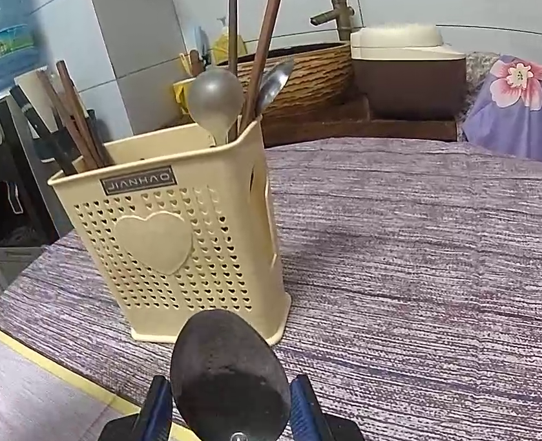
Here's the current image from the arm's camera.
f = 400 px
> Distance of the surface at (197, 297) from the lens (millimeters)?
about 275 mm
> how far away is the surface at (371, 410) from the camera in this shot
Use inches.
about 8.6 in
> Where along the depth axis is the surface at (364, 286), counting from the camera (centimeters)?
about 32.5 cm
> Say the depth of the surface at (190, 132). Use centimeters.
about 27.9 cm
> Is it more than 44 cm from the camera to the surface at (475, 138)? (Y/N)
Y
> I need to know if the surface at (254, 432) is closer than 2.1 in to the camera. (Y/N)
N
